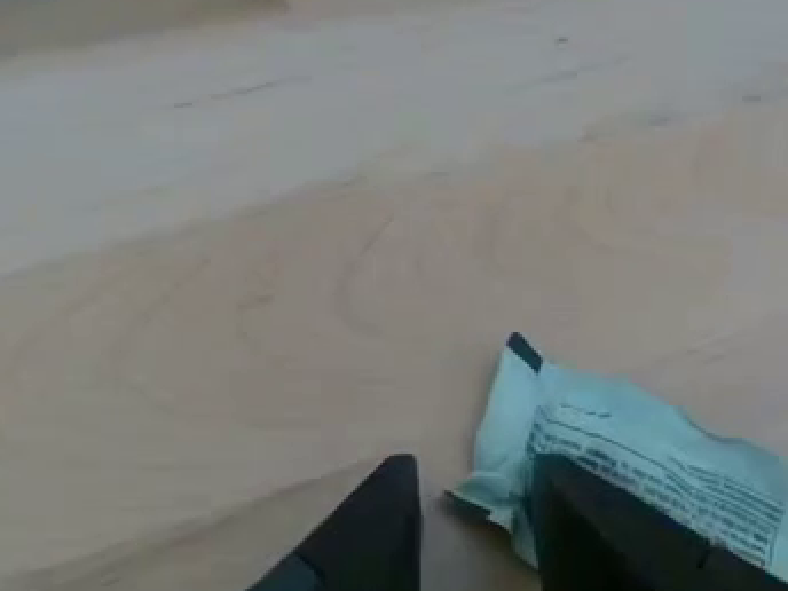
**Question:** Are the gripper fingertips closer than 0.6 inches to the crumpled green-and-white sachet near column 656, row 468?
(A) No
(B) Yes
**Answer:** (A)

